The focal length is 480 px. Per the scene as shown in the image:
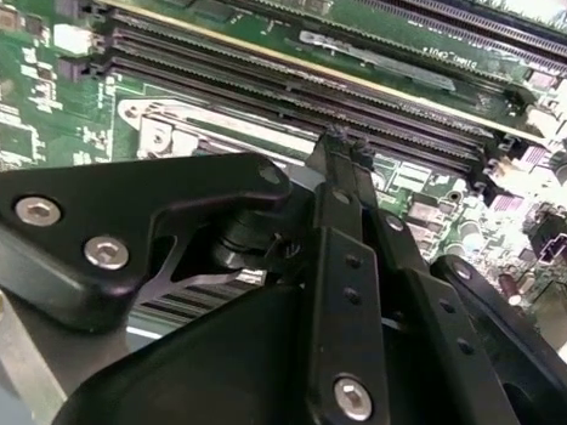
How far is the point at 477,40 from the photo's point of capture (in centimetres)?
13.7

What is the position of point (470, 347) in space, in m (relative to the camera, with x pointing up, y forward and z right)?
(-0.023, 0.083, 0.032)

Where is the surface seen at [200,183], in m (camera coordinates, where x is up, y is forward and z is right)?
(0.006, 0.097, -0.016)

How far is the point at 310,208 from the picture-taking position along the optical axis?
117 millimetres

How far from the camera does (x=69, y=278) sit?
0.221ft

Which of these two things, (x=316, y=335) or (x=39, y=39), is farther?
(x=39, y=39)

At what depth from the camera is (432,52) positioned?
151 mm

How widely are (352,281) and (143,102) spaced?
0.394ft

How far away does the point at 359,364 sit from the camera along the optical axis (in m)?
0.068

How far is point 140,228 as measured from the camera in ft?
0.261

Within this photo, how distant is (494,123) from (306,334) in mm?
88

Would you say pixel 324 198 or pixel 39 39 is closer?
pixel 324 198

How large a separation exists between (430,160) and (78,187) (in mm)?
125

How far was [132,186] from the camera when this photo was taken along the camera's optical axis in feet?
0.287

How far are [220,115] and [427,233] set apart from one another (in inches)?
3.71

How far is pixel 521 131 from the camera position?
5.05 inches

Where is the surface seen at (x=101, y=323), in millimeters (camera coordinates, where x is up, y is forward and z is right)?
(-16, 73, -27)

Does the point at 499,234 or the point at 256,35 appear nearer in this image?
the point at 256,35

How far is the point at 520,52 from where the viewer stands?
0.137 metres

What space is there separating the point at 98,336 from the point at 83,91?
0.422ft

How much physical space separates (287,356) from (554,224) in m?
0.146

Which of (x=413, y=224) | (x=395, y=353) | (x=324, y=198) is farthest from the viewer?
(x=413, y=224)

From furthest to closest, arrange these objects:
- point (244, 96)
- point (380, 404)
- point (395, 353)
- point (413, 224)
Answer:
point (413, 224) → point (244, 96) → point (395, 353) → point (380, 404)
